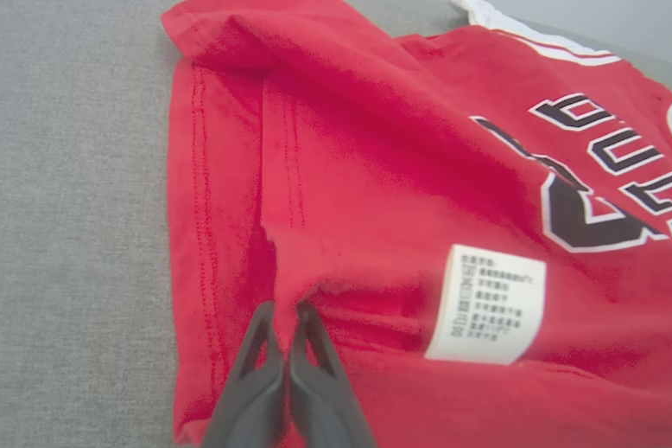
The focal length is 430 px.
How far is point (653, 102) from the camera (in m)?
0.32
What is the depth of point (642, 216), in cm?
22.1
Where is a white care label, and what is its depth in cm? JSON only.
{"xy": [489, 304], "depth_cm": 10.5}
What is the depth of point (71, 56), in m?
0.23
